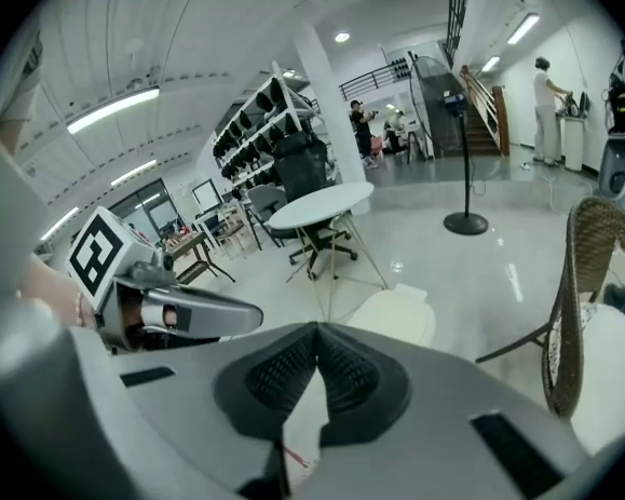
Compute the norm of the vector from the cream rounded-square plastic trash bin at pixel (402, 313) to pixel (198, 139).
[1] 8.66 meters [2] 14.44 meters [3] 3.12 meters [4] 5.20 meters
4
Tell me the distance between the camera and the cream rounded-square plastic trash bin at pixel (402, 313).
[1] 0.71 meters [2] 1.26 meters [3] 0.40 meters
3
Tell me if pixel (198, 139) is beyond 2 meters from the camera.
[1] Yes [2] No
1
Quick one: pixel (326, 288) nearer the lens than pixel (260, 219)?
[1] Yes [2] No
1
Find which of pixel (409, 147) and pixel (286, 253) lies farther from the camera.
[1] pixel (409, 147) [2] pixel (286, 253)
1
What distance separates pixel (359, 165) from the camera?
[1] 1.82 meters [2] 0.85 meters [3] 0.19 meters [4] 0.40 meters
1
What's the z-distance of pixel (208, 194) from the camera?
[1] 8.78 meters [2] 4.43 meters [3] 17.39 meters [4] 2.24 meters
4
